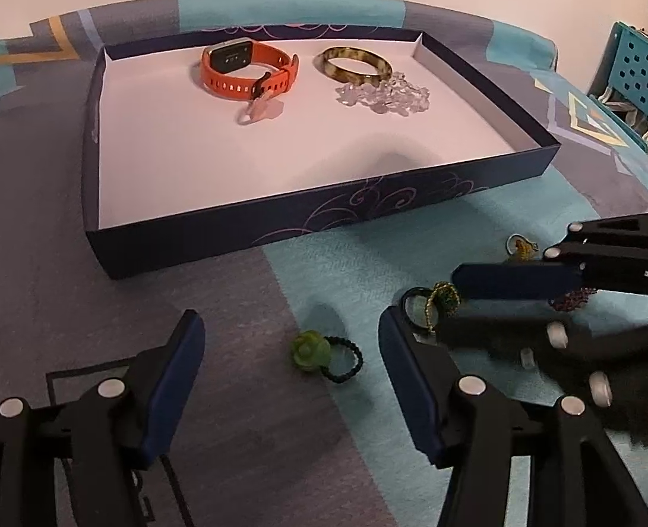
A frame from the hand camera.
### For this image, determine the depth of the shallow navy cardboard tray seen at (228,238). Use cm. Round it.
15 cm from the camera.

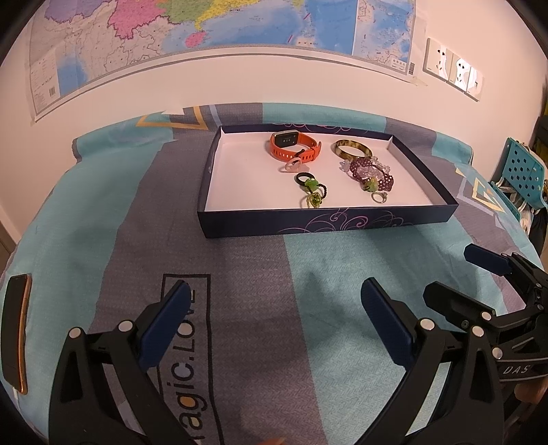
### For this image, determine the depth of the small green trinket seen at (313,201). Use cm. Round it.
22 cm from the camera.

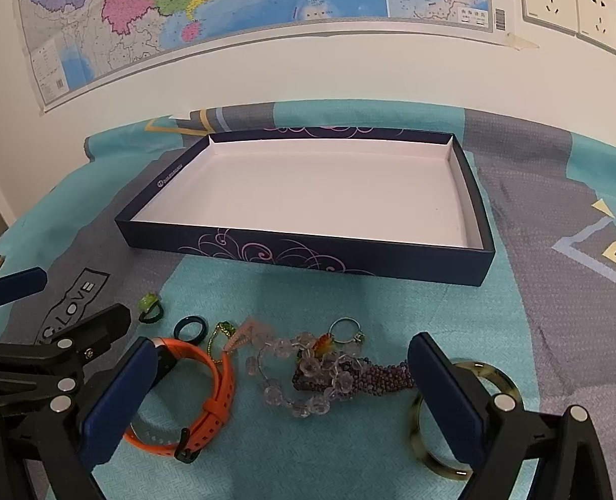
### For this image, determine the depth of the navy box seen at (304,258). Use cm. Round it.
20 cm from the camera.

